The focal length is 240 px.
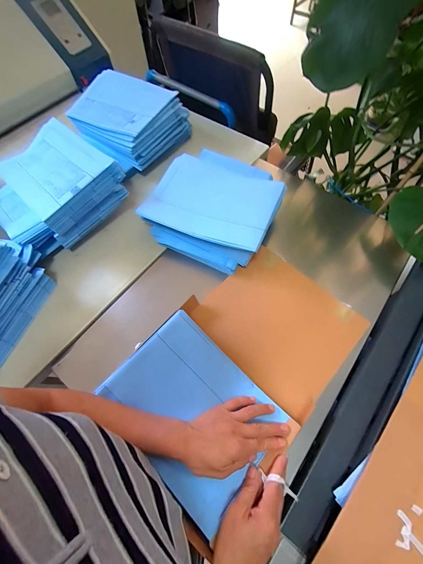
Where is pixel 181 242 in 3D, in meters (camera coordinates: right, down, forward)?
(-0.074, -0.095, 0.589)

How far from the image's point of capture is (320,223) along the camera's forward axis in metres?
0.990

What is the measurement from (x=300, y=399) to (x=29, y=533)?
0.444 metres

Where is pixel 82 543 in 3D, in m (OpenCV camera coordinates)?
(-0.105, 0.214, 0.198)

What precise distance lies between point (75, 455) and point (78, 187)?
507 mm

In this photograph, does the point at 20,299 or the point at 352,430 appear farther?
the point at 20,299

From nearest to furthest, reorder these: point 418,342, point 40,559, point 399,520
1. point 40,559
2. point 399,520
3. point 418,342

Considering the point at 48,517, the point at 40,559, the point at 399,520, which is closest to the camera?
the point at 40,559

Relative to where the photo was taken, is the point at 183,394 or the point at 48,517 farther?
the point at 183,394

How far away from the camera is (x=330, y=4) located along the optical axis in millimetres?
471

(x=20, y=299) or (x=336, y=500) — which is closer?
(x=336, y=500)

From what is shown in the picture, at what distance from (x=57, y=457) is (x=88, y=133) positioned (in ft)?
2.740

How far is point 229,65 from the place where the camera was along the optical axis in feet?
2.466

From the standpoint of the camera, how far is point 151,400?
419 mm

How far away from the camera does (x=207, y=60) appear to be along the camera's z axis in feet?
2.469

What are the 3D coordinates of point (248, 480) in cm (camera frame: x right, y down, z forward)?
(5.7, 30.8, 37.6)

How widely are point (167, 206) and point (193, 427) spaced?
46.7 cm

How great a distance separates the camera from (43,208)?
568 millimetres

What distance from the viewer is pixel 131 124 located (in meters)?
0.660

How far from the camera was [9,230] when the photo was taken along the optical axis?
58.5 centimetres

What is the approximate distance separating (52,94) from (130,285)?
31.74 inches

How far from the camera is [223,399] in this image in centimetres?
43.1

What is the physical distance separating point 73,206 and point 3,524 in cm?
52.7
